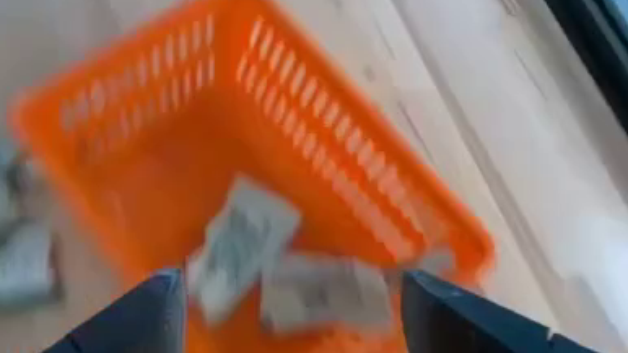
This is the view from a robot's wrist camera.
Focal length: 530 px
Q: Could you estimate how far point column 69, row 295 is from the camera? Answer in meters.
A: Roughly 0.206 meters
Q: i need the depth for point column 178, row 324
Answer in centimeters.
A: Roughly 9.2 centimeters
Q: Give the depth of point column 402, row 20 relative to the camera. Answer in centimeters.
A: Roughly 30.7 centimeters
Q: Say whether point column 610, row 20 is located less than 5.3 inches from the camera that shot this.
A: No
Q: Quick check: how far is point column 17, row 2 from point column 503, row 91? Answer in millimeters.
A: Roughly 259 millimeters
